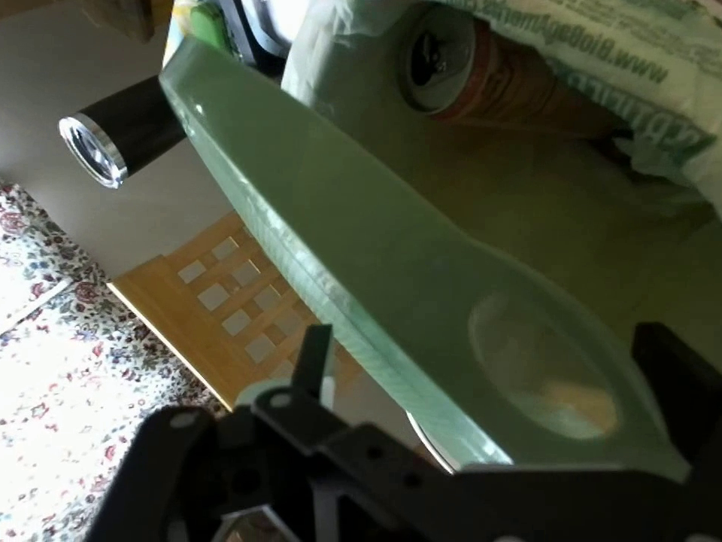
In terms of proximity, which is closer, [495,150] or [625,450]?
[625,450]

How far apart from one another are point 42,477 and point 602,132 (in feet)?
4.609

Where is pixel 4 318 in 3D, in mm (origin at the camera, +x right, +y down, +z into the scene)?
(-845, 114, 1342)

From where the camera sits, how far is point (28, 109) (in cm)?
146.2

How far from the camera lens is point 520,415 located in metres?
0.139

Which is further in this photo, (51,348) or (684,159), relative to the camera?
(51,348)

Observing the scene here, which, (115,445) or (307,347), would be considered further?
(115,445)

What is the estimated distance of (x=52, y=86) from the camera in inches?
59.03

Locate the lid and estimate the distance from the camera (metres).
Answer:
(362, 202), 0.156 metres

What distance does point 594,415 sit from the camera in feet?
0.465

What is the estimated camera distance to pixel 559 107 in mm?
298

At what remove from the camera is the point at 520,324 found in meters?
0.148

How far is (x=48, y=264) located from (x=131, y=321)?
24.6cm

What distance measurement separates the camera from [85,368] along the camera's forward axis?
138.6 centimetres

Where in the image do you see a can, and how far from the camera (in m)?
[444,61], 0.256 m

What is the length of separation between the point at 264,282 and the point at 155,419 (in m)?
0.923

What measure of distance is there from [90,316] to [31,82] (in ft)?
2.089

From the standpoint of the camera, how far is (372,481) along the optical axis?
0.276ft

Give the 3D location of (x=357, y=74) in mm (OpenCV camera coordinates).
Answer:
(-1, -93, 261)
